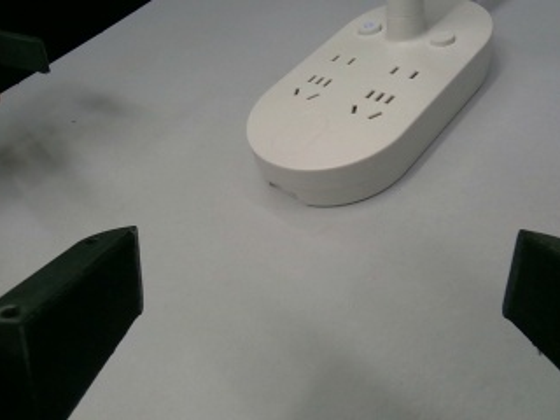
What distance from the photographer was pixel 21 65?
0.977 feet

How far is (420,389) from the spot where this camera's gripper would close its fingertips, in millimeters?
82

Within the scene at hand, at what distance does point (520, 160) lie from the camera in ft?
0.634

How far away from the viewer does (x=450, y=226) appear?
0.182 m

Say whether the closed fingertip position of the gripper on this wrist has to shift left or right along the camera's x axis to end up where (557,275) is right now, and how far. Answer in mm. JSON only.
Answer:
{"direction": "right", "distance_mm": 45}

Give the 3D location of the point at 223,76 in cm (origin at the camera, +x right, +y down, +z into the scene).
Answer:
(-5.1, -12.0, 34.1)

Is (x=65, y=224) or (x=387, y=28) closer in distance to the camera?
(x=387, y=28)

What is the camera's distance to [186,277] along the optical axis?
8.37 inches

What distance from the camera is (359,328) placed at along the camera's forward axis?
165 millimetres

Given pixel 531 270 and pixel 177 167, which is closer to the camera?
pixel 531 270

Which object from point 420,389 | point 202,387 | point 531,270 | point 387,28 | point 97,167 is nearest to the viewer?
point 531,270

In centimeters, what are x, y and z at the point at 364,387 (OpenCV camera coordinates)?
(3.4, 7.0, 15.0)

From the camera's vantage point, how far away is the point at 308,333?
17.1cm

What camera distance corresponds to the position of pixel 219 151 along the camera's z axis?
274 millimetres

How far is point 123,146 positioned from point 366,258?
0.758 feet

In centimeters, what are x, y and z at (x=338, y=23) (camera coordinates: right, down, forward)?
(5.2, -16.6, 33.8)

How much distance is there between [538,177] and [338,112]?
10.5cm

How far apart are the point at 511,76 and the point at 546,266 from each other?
20.4 cm

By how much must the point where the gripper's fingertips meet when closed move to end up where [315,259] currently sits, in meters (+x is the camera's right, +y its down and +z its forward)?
(0.009, 0.019, 0.082)

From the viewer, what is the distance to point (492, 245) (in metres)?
0.169

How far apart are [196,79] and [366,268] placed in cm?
25.4

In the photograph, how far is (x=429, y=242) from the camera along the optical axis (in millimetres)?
180

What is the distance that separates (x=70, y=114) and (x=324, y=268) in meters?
0.331

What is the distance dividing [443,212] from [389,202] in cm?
2.8

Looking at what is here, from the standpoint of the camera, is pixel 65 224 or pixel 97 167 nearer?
pixel 65 224

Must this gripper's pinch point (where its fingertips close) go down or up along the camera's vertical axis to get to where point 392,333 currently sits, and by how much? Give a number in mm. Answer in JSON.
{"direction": "down", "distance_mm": 46}

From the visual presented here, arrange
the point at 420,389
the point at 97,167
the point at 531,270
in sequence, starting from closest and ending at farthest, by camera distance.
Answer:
the point at 531,270 → the point at 420,389 → the point at 97,167
